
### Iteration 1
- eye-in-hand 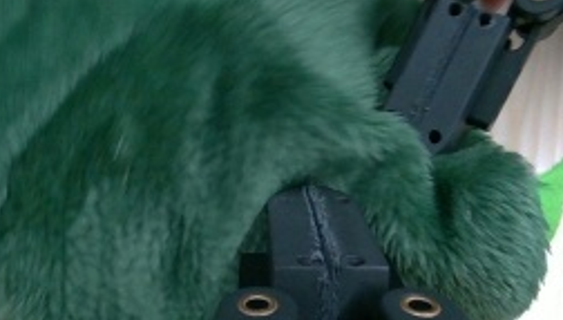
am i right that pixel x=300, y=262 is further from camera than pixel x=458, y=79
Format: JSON {"estimate": false}
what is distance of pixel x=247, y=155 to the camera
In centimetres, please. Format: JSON {"estimate_cm": 9.4}
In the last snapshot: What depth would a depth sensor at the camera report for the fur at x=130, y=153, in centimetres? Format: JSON {"estimate_cm": 10.5}
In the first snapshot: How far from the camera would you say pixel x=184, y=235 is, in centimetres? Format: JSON {"estimate_cm": 9.3}

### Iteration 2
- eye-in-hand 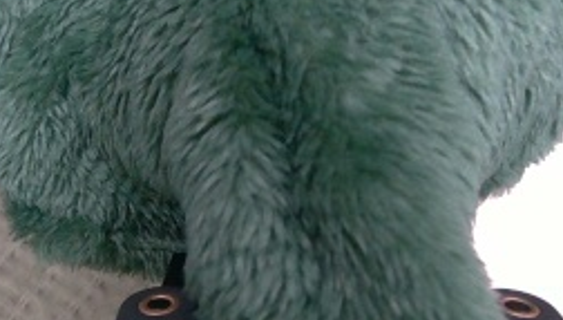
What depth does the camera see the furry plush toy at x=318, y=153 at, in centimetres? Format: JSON {"estimate_cm": 7.2}
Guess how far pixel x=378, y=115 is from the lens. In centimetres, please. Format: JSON {"estimate_cm": 7.3}
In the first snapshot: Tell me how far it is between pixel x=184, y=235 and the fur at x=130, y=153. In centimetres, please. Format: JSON {"estimate_cm": 2.5}
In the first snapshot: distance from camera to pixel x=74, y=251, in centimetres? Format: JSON {"estimate_cm": 10.0}
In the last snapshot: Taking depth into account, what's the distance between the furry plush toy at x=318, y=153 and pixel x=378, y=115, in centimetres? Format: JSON {"estimate_cm": 1.1}
